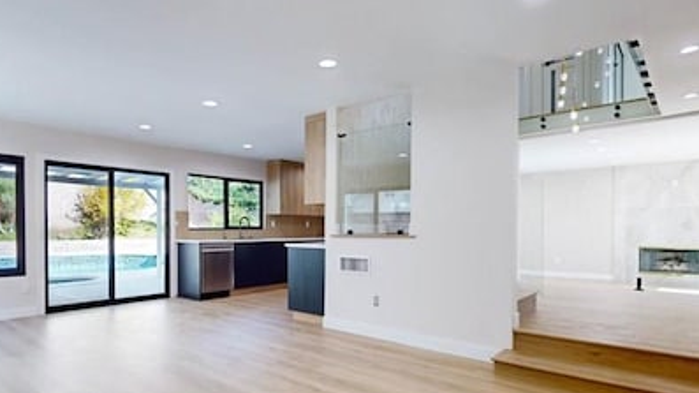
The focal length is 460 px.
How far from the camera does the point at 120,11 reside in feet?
9.30

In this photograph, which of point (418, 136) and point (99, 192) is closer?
point (418, 136)

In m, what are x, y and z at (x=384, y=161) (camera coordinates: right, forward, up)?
(0.34, 4.99, 0.36)

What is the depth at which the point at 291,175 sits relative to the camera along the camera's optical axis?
8982mm

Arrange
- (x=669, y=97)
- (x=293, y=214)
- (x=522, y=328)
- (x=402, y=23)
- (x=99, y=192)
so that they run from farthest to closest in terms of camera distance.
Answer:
(x=293, y=214) > (x=99, y=192) > (x=669, y=97) > (x=522, y=328) > (x=402, y=23)

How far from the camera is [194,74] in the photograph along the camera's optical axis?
13.1 feet

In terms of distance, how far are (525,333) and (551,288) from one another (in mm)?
3841

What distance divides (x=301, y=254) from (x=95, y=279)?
315 centimetres

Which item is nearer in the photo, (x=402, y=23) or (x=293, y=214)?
(x=402, y=23)

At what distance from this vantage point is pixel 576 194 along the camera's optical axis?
9704mm

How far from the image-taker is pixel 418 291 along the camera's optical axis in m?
4.42

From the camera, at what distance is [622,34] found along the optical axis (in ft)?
11.7

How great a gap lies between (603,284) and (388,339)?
17.8ft

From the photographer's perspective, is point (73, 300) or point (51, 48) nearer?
point (51, 48)

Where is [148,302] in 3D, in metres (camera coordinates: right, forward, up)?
(-3.04, 6.56, -1.59)

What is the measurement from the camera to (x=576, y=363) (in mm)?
3577

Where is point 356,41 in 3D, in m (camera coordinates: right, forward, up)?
(0.03, 3.47, 1.12)

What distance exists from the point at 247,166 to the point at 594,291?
6.00m

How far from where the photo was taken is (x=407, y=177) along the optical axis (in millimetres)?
4766

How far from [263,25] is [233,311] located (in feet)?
13.2

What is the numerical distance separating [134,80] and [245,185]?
471cm

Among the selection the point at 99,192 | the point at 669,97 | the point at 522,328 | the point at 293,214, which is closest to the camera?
the point at 522,328

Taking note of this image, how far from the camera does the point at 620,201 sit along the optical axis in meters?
9.33
